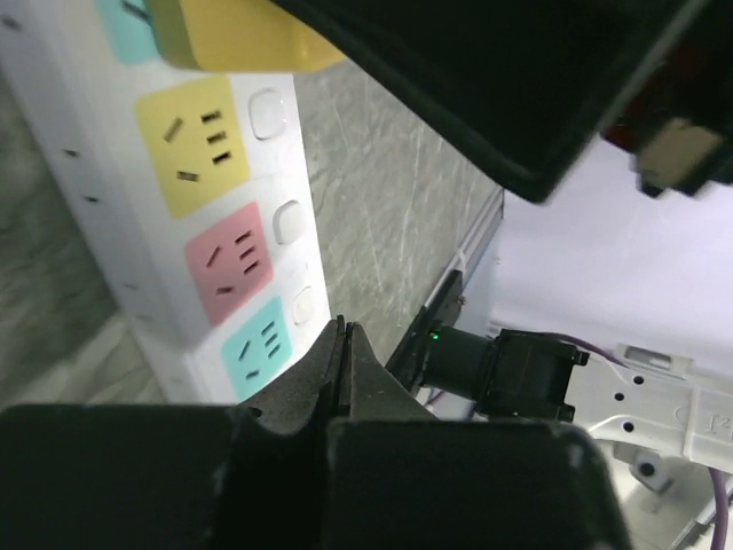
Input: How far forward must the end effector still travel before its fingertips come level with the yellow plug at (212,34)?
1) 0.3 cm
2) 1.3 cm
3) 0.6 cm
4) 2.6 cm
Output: 4
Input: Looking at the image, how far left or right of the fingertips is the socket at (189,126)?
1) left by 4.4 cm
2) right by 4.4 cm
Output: 1
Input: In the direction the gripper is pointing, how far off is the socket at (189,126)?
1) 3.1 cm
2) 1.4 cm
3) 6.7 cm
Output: 1
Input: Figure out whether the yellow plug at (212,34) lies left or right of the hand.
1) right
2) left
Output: 2
